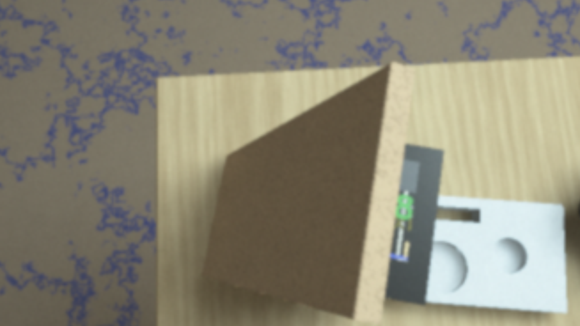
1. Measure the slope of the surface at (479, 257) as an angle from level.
approximately 0°
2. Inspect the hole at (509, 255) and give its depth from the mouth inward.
approximately 0.010 m
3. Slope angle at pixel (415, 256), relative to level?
approximately 0°
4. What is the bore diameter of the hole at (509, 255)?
approximately 0.026 m
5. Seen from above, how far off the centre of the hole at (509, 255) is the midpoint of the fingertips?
approximately 0.190 m
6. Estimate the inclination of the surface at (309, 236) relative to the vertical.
approximately 21°
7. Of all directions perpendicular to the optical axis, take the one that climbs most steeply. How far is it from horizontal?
approximately 12°
